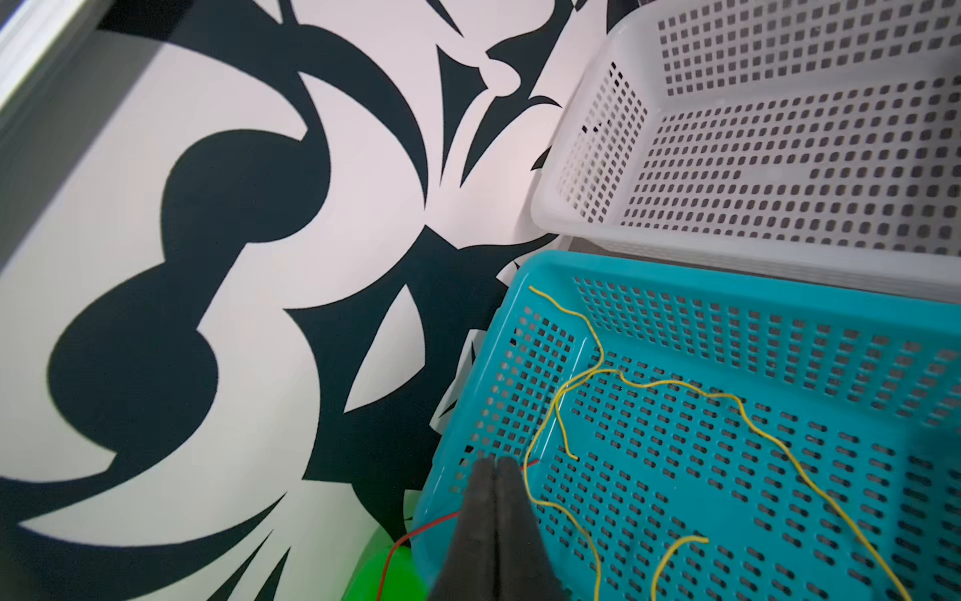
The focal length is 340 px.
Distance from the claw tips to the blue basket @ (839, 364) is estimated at 229 millimeters.
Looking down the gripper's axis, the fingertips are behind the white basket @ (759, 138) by 291 millimeters.
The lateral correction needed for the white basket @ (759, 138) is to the right.
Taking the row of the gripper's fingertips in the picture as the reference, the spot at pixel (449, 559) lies below it.
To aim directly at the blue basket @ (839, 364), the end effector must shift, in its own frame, down.
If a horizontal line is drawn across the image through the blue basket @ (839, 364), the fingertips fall below it.
